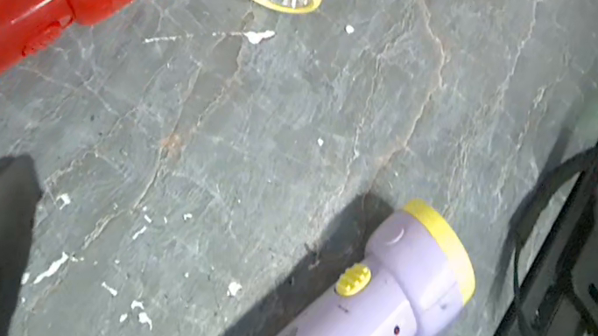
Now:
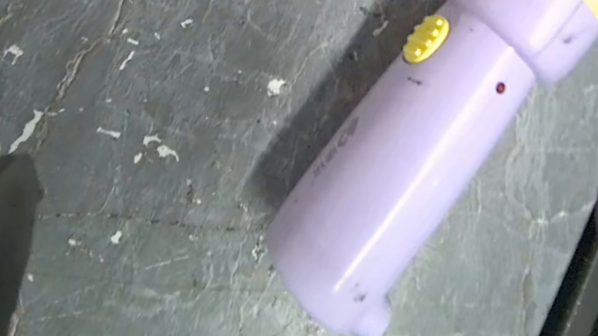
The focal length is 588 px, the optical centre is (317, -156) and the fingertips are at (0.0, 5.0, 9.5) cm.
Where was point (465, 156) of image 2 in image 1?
out of view
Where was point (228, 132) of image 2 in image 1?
[192, 316]
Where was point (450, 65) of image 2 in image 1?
[368, 303]
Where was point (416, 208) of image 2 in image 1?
out of view
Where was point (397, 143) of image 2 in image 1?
out of view
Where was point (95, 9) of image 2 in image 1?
[130, 184]
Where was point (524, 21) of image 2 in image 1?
[419, 284]
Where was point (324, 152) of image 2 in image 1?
out of view
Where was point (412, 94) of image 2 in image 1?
[339, 318]
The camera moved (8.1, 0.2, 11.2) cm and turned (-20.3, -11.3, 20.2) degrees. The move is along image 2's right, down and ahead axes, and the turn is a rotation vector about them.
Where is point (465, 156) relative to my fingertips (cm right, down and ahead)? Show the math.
Match in image 1: out of view, so can't triangulate
Depth by eye ≈ 16.6 cm
Right of the camera ≈ 4.2 cm
Down from the camera ≈ 8.2 cm
Offset = (right, down, depth) - fingertips = (4.2, 8.2, 16.6) - (0.0, 5.0, 9.5) = (4.2, 3.2, 7.1) cm
Between the fingers? no
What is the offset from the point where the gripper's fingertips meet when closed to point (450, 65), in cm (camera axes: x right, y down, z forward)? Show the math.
Match in image 1: (368, 303)
Lens distortion: small, but non-square pixels can throw off triangulation
Depth by eye ≈ 17.0 cm
Right of the camera ≈ 3.8 cm
Down from the camera ≈ 6.0 cm
Offset = (right, down, depth) - fingertips = (3.8, 6.0, 17.0) - (0.0, 5.0, 9.5) = (3.8, 1.0, 7.5) cm
Between the fingers? no
